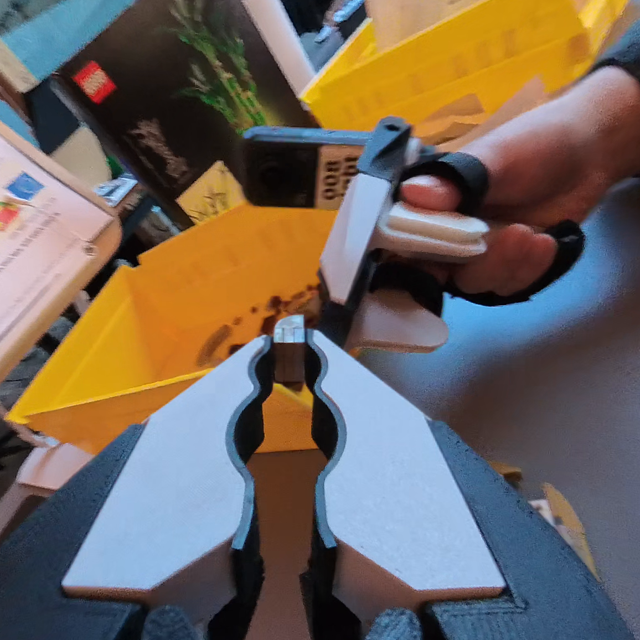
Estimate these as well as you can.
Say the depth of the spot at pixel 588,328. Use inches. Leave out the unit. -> 10.1
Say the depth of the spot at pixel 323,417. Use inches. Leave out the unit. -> 4.0
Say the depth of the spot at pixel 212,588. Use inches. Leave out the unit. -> 2.5
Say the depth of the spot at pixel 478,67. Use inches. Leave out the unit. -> 17.9
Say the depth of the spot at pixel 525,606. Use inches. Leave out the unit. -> 2.3
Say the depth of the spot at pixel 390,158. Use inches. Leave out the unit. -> 8.0
